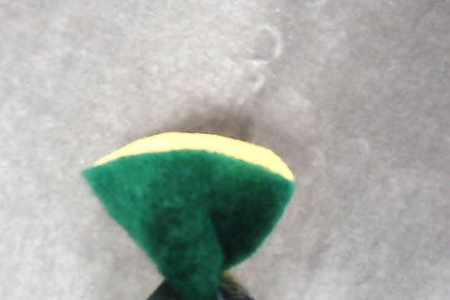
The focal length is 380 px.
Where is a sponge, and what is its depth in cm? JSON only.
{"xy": [199, 198], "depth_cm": 11.2}
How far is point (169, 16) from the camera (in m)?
0.14
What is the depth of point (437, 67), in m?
0.13
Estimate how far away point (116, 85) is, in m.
0.14
